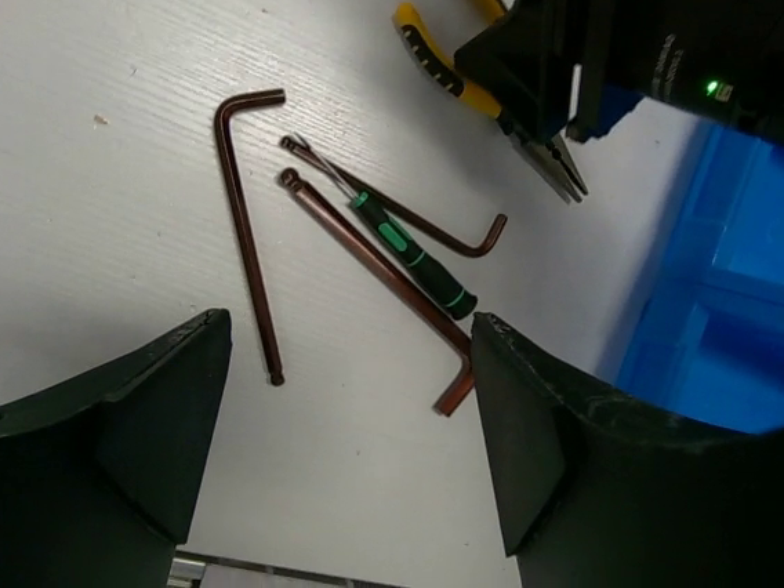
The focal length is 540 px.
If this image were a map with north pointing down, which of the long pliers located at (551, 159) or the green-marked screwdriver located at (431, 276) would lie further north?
The green-marked screwdriver
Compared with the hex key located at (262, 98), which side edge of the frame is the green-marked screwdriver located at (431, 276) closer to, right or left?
Right
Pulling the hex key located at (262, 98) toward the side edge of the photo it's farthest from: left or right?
Right
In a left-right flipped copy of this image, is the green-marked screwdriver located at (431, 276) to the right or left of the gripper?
Left
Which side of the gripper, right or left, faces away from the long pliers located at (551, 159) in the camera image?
Left
